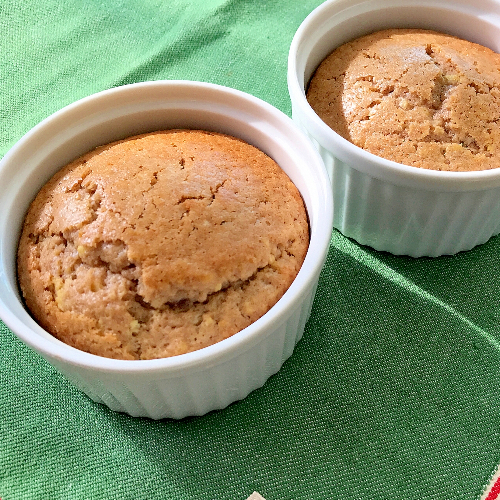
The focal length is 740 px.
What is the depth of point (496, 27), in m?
0.247
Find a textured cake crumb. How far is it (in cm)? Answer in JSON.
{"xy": [161, 245], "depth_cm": 18.7}
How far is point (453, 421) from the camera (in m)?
0.213
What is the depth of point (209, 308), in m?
0.185
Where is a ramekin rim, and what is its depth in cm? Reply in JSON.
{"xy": [189, 357], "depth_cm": 17.2}
